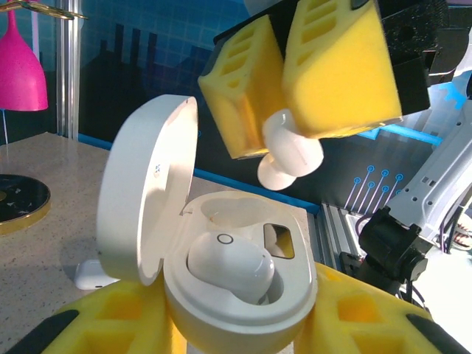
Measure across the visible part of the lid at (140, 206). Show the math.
Physical span: about 4.5 cm
Endpoints: (124, 279), (165, 95)
Span in pixels = sqrt((165 - 124)^2 + (279 - 95)^2) = 189 px
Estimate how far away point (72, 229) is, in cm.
45.0
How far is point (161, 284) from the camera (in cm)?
7.1
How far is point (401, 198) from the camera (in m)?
0.406
